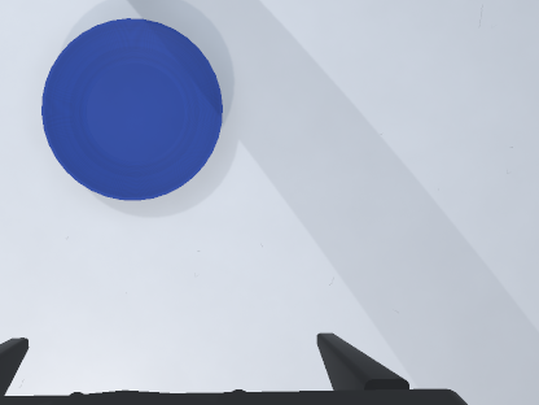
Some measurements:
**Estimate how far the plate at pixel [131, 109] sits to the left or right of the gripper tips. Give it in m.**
The side offset from the fingertips to the plate at pixel [131, 109] works out to 0.060 metres left.

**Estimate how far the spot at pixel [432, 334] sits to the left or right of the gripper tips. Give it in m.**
The side offset from the fingertips to the spot at pixel [432, 334] works out to 0.247 metres right.

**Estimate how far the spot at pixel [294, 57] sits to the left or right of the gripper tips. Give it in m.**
The side offset from the fingertips to the spot at pixel [294, 57] works out to 0.102 metres right.

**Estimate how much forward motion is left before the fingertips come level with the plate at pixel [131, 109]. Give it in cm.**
The approach depth from the fingertips to the plate at pixel [131, 109] is about 32.8 centimetres.

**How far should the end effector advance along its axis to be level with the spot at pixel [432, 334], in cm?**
The forward offset of the spot at pixel [432, 334] from the gripper's fingertips along the gripper's pointing direction is 30.9 centimetres.

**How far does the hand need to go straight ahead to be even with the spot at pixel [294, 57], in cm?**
The approach-axis offset between the TCP and the spot at pixel [294, 57] is 33.8 centimetres.

